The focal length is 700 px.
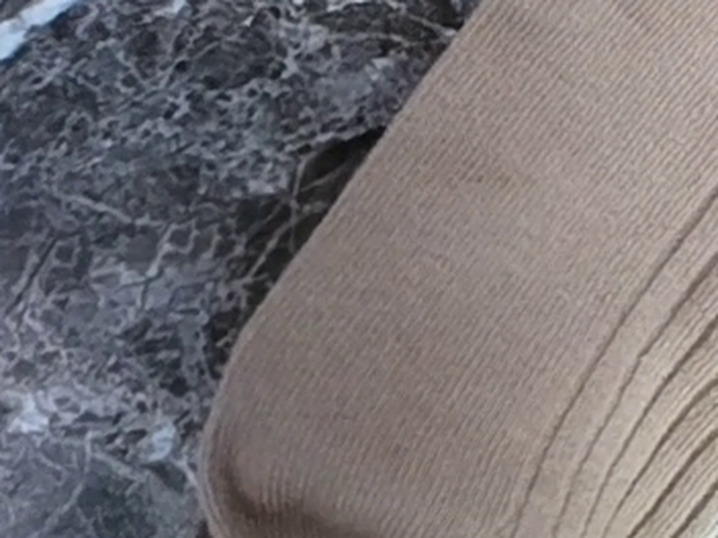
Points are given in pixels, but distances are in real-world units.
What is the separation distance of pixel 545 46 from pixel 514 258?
0.03 m

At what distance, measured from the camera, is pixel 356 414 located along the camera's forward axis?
0.315 ft

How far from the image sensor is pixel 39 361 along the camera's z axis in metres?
0.11

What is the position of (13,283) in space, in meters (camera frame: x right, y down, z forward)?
(-0.060, 0.002, 0.111)

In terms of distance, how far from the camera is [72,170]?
0.11m

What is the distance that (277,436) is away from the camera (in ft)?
0.32

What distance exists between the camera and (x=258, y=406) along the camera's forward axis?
0.10m

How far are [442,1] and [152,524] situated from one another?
0.337ft

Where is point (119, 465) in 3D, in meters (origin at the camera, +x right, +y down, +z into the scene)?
(-0.042, 0.035, 0.116)

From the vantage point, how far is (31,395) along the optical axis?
11.5 centimetres

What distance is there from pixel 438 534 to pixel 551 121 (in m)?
0.06

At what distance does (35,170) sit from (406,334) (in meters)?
0.07

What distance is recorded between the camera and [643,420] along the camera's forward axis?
0.337ft

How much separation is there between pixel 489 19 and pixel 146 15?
54mm

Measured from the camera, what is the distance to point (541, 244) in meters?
0.10

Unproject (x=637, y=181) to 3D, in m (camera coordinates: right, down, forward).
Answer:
(0.041, -0.013, 0.098)

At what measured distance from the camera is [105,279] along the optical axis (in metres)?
0.11
